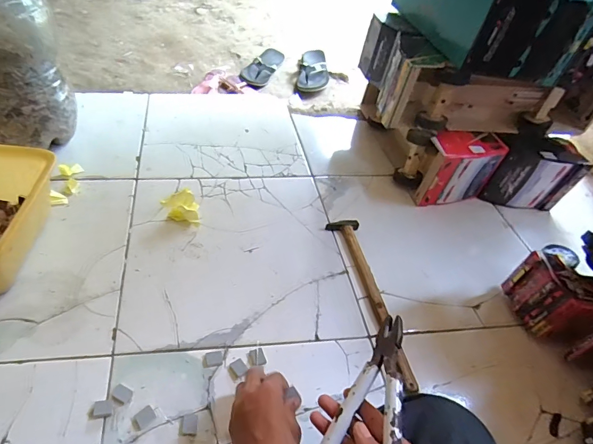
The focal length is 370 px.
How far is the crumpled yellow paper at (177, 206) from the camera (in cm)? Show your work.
Edges: (162, 205), (199, 205)
True size ~ 7.2 cm
Size in pixels = 199 - 162 = 37 px
Depth = focal length * true size / size in pixels = 370 * 7.2 / 37 = 72.0 cm
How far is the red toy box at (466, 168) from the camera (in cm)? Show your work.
Edges: (415, 203), (507, 147)
True size ~ 23.5 cm
Size in pixels = sqrt((507 - 415)**2 + (203 - 147)**2) = 108 px
Depth = focal length * true size / size in pixels = 370 * 23.5 / 108 = 80.5 cm
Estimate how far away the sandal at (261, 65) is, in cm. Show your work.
Edges: (276, 49), (248, 84)
True size ~ 16.4 cm
Size in pixels = sqrt((276 - 248)**2 + (84 - 49)**2) = 45 px
Depth = focal length * true size / size in pixels = 370 * 16.4 / 45 = 134.8 cm
